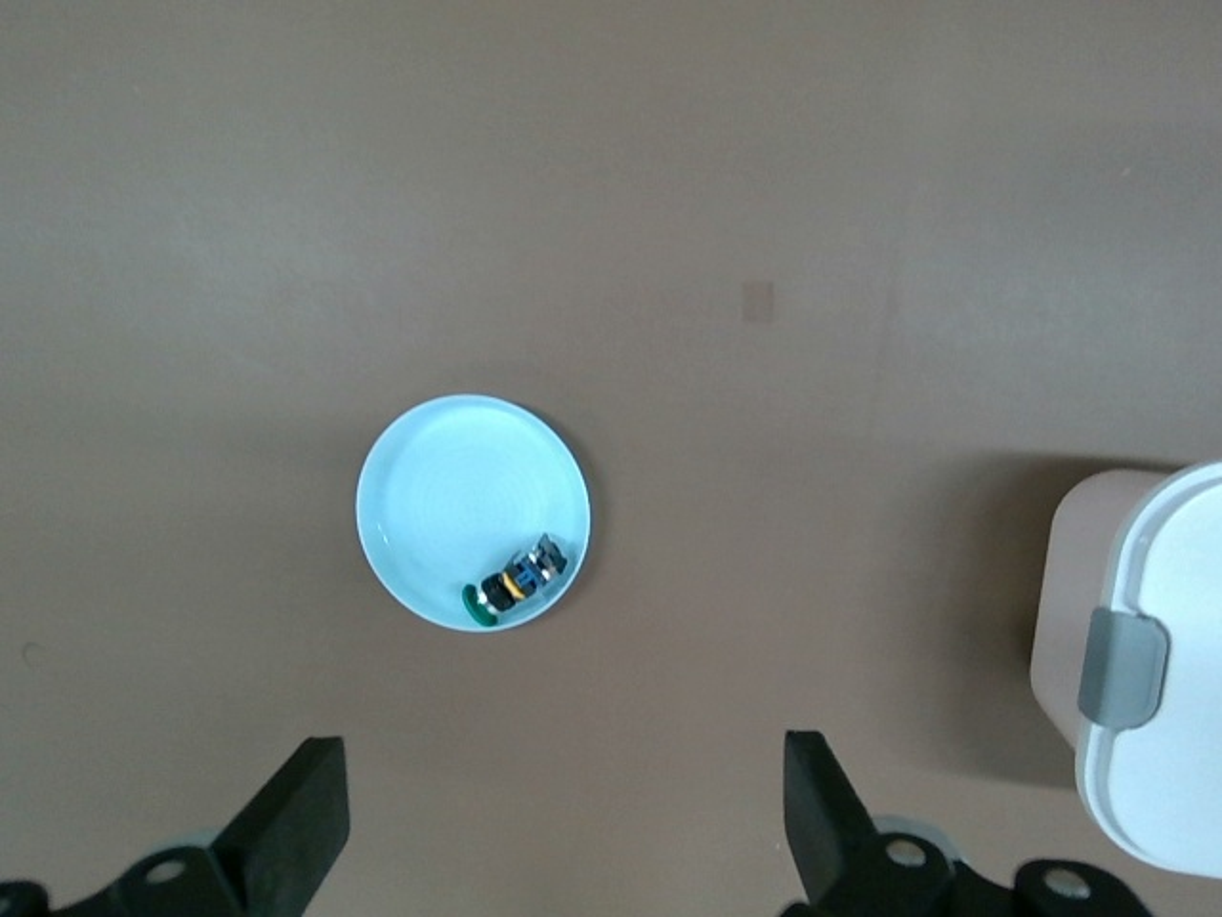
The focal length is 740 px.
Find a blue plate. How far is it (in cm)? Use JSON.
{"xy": [468, 476], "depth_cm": 57.7}
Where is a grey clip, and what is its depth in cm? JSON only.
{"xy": [1127, 644], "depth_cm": 39.4}
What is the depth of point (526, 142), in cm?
54.0
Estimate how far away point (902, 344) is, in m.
0.531
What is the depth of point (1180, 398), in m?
0.516
